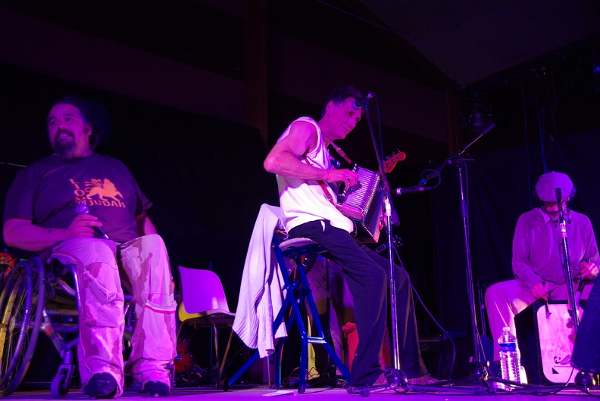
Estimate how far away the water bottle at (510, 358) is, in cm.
349.6
